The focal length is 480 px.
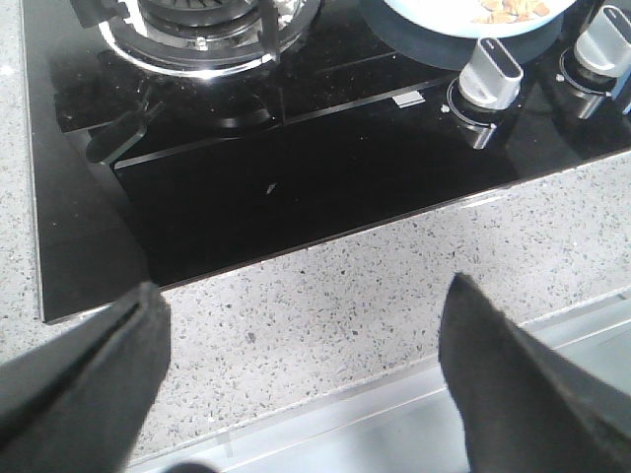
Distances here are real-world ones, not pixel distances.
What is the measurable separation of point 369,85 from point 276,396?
8.98 inches

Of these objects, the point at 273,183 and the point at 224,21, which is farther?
the point at 224,21

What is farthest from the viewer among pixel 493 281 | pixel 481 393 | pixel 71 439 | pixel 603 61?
pixel 603 61

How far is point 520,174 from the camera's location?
0.323m

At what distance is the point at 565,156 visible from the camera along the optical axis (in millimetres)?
330

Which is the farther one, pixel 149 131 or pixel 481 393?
pixel 149 131

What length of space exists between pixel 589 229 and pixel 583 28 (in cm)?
18.2

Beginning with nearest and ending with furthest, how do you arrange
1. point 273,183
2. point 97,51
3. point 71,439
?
point 71,439 → point 273,183 → point 97,51

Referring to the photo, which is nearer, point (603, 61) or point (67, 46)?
point (603, 61)

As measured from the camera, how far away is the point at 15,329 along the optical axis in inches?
10.83

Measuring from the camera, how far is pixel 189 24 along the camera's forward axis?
359mm

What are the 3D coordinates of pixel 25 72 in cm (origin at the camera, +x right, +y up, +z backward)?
(-22.2, 10.8, -37.1)

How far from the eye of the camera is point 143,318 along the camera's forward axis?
9.4 cm

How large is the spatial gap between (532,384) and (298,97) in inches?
11.94

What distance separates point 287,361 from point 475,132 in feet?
0.662

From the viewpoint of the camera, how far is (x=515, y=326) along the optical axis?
0.090 metres

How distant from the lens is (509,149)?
1.093 feet

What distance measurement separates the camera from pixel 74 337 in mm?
81

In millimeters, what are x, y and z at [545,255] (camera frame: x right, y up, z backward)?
(140, -25, -298)

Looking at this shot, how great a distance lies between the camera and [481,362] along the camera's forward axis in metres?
0.096

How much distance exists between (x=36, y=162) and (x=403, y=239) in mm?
250

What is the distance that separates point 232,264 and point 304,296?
4.8 centimetres

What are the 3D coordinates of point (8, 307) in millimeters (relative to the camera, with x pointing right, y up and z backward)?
(-178, -54, -282)
